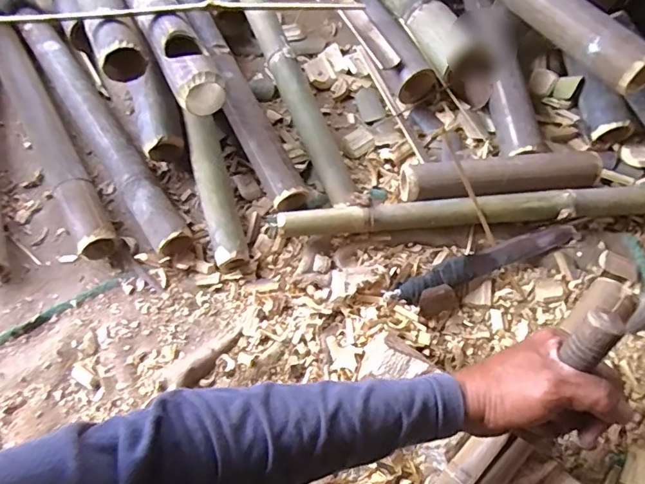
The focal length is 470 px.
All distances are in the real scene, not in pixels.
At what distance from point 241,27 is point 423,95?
0.364 m

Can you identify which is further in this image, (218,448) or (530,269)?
(530,269)

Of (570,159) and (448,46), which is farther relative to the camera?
(448,46)

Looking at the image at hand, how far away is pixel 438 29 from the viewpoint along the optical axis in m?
0.734

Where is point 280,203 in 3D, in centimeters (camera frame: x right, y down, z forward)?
(-6.0, -5.6, 66.7)

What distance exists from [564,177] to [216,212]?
473 millimetres

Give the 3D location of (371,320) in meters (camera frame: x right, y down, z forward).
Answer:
(0.064, 0.103, 0.611)

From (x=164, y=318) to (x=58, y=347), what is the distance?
140mm

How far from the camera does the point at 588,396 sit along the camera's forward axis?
318 millimetres

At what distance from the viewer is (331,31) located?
2.798ft

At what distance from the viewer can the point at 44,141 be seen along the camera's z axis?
28.66 inches

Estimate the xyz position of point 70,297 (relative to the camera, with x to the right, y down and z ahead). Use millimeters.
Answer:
(-350, 77, 648)

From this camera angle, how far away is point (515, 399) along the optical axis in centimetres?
33.6

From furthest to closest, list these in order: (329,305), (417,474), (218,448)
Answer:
1. (329,305)
2. (417,474)
3. (218,448)

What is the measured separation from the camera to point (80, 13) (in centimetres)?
62.6

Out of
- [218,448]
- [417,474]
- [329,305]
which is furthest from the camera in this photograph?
[329,305]

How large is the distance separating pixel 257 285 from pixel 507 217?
1.157 feet

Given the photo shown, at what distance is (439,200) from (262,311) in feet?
0.920

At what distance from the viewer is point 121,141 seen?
2.347 feet

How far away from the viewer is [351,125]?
2.499 ft

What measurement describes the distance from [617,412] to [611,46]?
0.441m

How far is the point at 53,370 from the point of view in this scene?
0.605 metres
